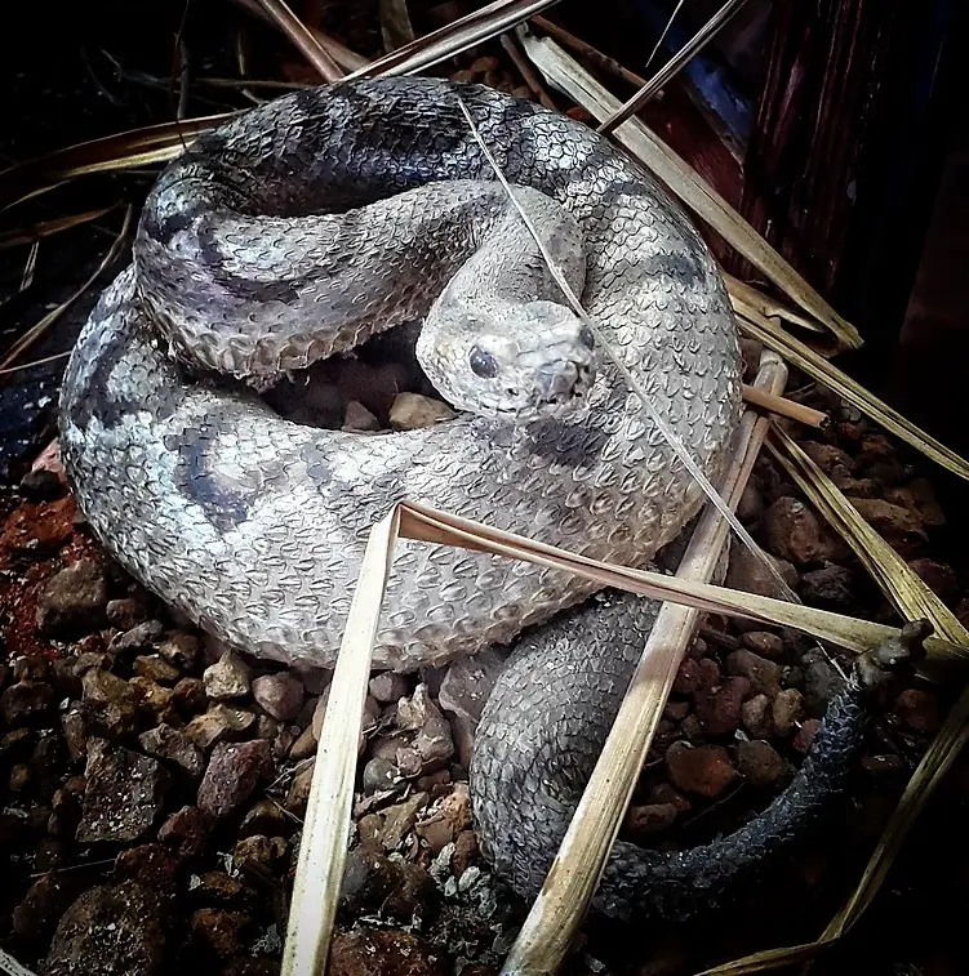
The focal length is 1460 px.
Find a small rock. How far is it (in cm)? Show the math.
Position in the image: (120, 794)
Opposite edges: (109, 839), (130, 752)
Apparent size = sqrt((130 - 109)^2 + (839 - 752)^2) = 89 px
True size ≈ 1.8 cm
Distance from the camera = focal length * true size / apparent size = 1460 * 1.8 / 89 = 29.5 cm
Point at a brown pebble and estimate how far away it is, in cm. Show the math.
Position in the image: (701, 769)
Opposite edges: (665, 757), (736, 779)
Apparent size = sqrt((736 - 665)^2 + (779 - 757)^2) = 74 px
True size ≈ 1.5 cm
Distance from the camera = focal length * true size / apparent size = 1460 * 1.5 / 74 = 29.6 cm
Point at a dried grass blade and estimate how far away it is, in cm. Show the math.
Position in the image: (631, 734)
Opposite edges: (533, 971), (781, 362)
Apparent size = sqrt((781 - 533)^2 + (971 - 362)^2) = 658 px
True size ≈ 12.7 cm
Distance from the camera = focal length * true size / apparent size = 1460 * 12.7 / 658 = 28.2 cm
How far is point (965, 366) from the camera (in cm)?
32.6
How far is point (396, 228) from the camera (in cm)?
35.5
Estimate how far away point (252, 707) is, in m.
0.32
